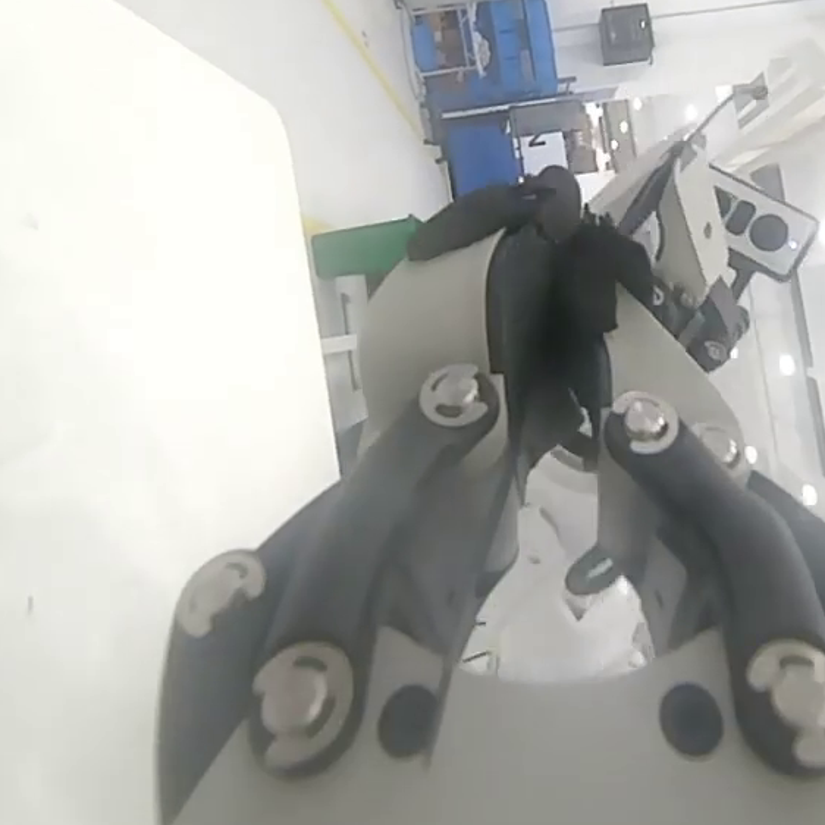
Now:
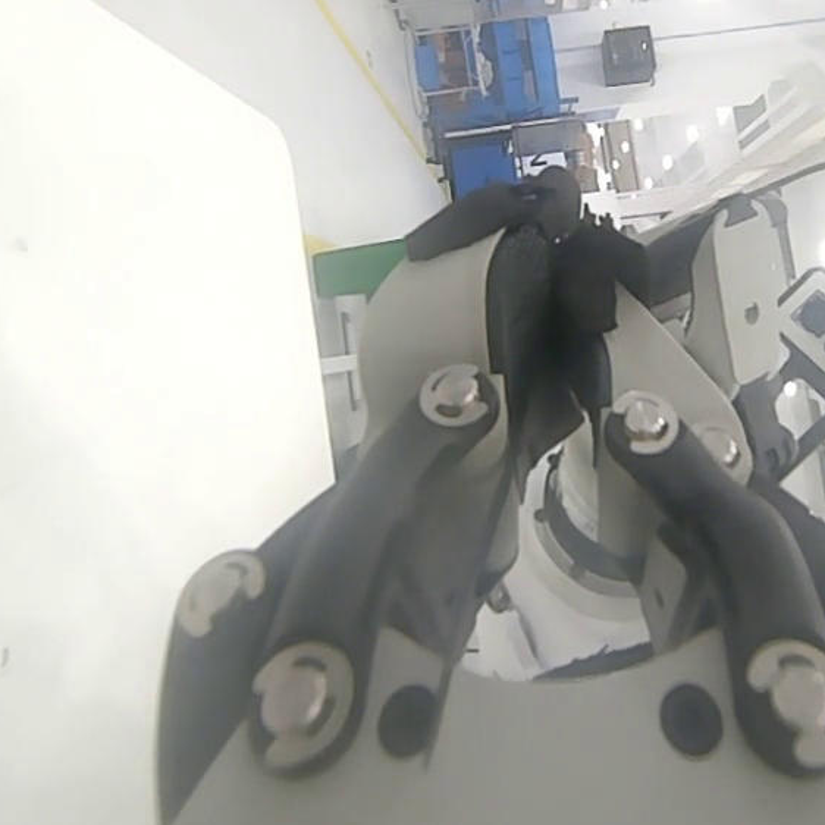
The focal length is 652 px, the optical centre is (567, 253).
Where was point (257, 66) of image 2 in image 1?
[254, 47]
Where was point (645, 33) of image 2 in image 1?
[643, 11]
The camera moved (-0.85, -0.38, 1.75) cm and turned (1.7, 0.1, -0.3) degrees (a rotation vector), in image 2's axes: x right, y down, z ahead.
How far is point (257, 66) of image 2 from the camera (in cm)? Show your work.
Match in image 1: (254, 47)
Lens distortion: small
Without the rotation = (254, 47) rotated by (-1.7, -0.1, 0.3) degrees = (256, 66)
Shift in x = 256 - 257 = -1 px, too small to triangulate
Depth by eye: about 249.3 cm
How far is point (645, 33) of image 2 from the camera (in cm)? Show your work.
Match in image 1: (643, 11)
Lens distortion: small
Without the rotation = (643, 11) rotated by (-1.7, -0.1, 0.3) degrees = (642, 33)
Shift in x = 642 - 645 = -3 px, too small to triangulate
Depth by eye: about 493.5 cm
